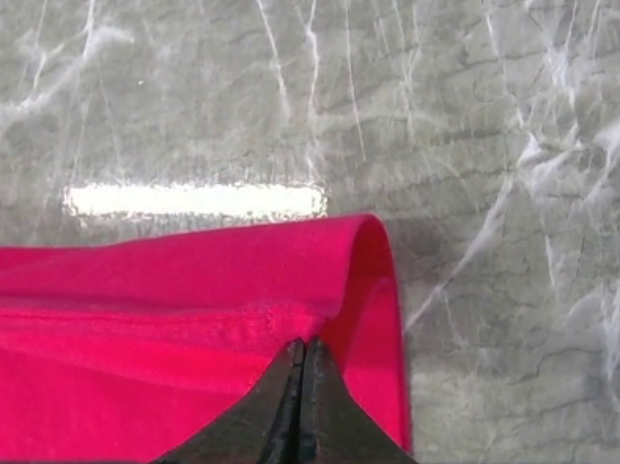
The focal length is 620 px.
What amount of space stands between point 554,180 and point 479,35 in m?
0.053

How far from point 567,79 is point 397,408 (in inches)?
4.79

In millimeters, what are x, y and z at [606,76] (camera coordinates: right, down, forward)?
(92, -48, 192)

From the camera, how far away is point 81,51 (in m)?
0.256

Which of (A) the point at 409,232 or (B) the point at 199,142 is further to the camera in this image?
(B) the point at 199,142

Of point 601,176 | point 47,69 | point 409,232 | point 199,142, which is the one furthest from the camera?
point 47,69

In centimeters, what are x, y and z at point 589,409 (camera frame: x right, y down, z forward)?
(9.1, 5.8, 19.4)

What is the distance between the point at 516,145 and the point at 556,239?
0.033 m

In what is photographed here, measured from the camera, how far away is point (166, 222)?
0.245 meters

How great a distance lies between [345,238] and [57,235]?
143mm

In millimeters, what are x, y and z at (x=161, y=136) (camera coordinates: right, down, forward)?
(-57, -37, 245)

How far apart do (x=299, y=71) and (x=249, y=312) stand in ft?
0.310

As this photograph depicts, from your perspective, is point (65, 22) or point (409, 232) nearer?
point (409, 232)

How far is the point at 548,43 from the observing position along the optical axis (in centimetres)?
19.8

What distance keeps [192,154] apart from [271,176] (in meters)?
0.034

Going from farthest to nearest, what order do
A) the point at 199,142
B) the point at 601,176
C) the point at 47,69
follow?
1. the point at 47,69
2. the point at 199,142
3. the point at 601,176

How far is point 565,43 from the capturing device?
7.73 inches

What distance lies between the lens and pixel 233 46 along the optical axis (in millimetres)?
234

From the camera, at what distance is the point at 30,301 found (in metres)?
0.235

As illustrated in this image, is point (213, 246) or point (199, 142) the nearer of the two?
point (213, 246)

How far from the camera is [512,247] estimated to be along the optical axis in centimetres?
20.2

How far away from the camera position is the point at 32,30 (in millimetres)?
264

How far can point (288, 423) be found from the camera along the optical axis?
0.307 feet
